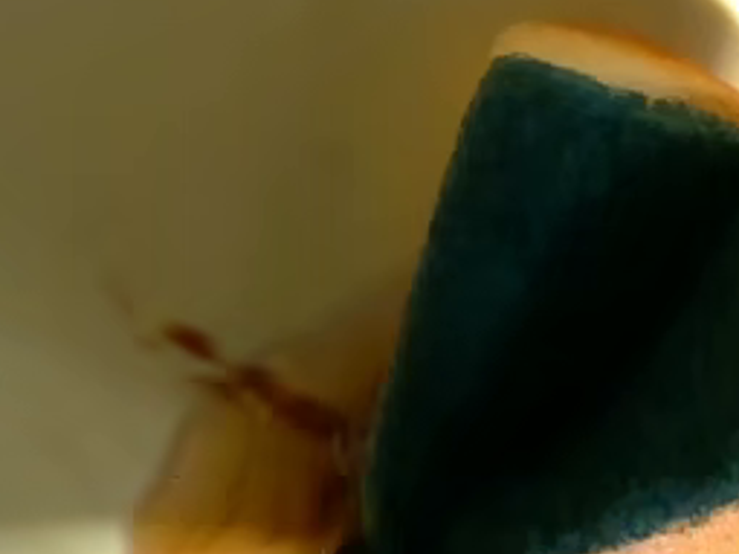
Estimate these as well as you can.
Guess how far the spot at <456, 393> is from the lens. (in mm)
around 88 millimeters

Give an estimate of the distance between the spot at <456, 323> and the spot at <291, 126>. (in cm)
around 2.6 centimeters

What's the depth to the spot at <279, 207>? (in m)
around 0.097 meters

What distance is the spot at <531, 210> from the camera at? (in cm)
around 8.5 centimeters

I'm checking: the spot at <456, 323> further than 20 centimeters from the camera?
no

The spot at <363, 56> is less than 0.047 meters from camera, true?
no

